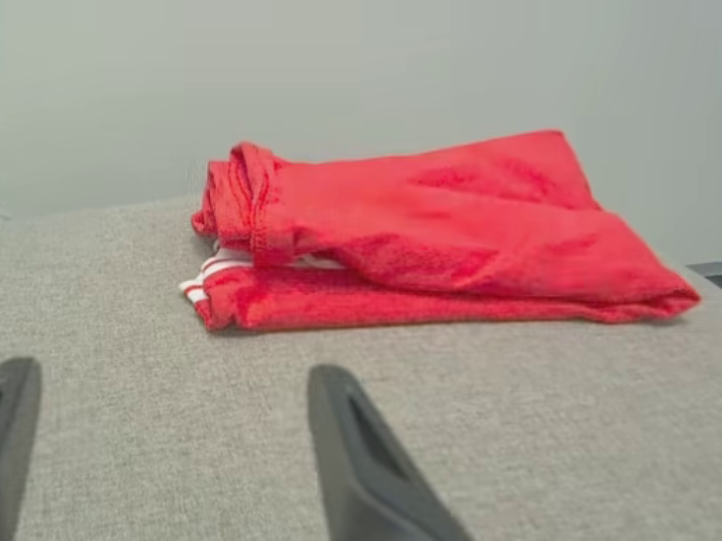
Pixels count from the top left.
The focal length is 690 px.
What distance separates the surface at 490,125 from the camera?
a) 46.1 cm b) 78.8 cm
b)
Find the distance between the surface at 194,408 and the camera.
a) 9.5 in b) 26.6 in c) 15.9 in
a)
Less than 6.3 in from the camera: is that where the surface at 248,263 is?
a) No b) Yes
a)
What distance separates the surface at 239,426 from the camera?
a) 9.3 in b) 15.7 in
a)
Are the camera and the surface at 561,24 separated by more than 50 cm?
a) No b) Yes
b)
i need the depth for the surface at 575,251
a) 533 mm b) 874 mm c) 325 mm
c)
